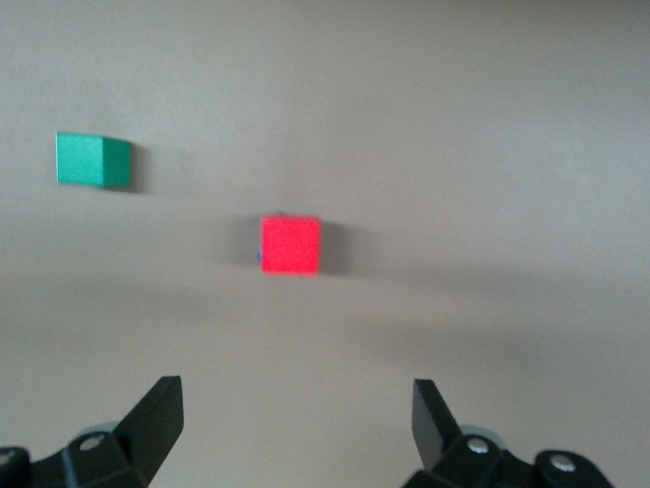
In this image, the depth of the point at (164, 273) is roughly 45.2 cm.
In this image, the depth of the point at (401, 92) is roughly 41.3 cm.
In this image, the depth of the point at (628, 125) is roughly 40.9 cm.
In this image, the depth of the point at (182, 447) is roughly 48.4 cm.
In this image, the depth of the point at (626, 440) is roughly 46.0 cm.
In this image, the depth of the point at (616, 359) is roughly 44.6 cm.
